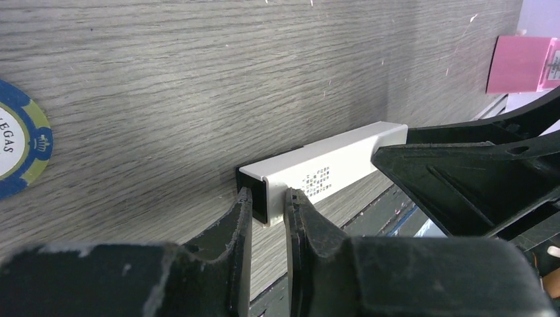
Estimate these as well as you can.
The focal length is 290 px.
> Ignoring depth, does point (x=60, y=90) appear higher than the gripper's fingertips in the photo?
yes
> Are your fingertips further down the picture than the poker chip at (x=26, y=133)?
yes
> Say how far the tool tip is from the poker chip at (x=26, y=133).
4.0 inches
